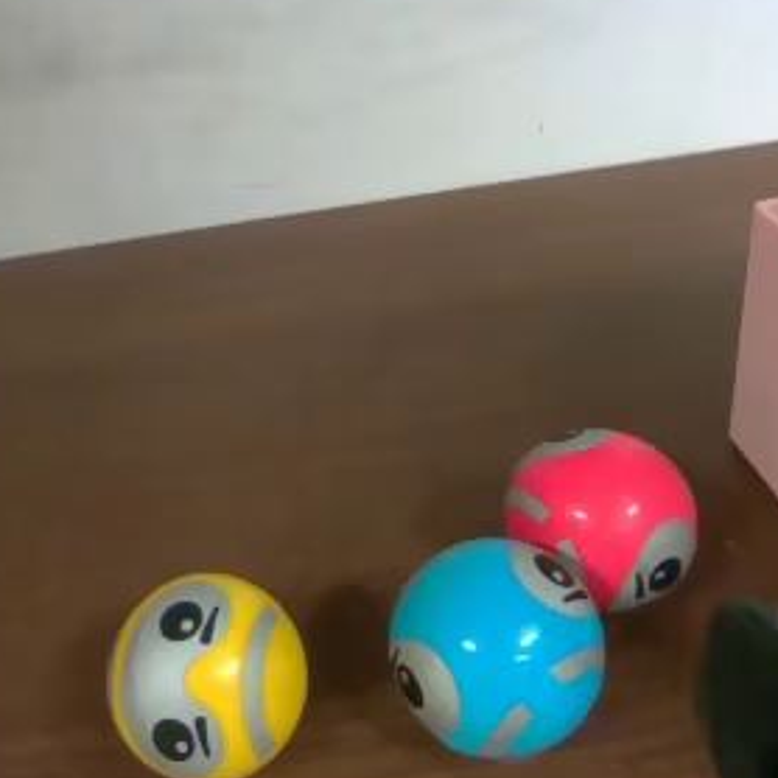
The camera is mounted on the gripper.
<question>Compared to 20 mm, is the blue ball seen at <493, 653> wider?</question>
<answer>yep</answer>
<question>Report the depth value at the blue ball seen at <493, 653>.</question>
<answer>233 mm</answer>
